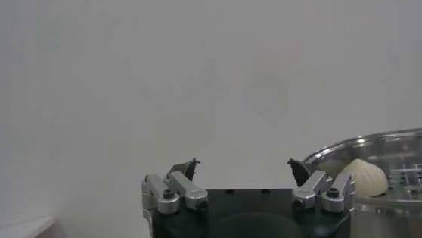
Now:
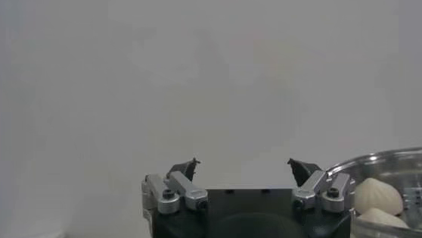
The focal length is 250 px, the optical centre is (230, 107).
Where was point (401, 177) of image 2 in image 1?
[387, 159]
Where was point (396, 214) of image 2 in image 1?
[381, 194]
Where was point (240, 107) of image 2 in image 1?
[231, 92]
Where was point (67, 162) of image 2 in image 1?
[56, 147]
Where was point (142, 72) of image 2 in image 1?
[132, 56]
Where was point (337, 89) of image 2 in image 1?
[328, 75]
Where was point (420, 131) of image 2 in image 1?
[408, 118]
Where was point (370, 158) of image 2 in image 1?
[358, 141]
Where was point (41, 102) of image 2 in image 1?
[27, 86]
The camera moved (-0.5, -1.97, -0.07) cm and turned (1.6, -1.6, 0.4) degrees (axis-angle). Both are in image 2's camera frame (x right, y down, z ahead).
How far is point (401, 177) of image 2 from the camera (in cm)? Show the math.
In image 1: (387, 159)
Lens distortion: small
Without the rotation = (387, 159) rotated by (-1.6, 1.6, -0.4) degrees = (398, 166)
Disparity in y = 166 − 177 = -11 px
Pixels from centre = 166 − 107 = 59 px
Depth = (focal length × move down − pixels from centre × move ahead) / disparity = (250 × (-1.97) − 59 × (-0.07)) / (-11) = (-492.5 − (-4.13)) / (-11) = -488.37 / (-11) = 44.4 cm
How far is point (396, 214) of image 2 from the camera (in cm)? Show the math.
In image 1: (381, 194)
Lens distortion: small
Without the rotation = (381, 194) rotated by (-1.6, 1.6, -0.4) degrees = (393, 202)
Disparity in y = 202 − 214 = -12 px
Pixels from centre = 202 − 107 = 95 px
Depth = (focal length × move down − pixels from centre × move ahead) / disparity = (250 × (-1.97) − 95 × (-0.07)) / (-12) = (-492.5 − (-6.65)) / (-12) = -485.85 / (-12) = 40.5 cm
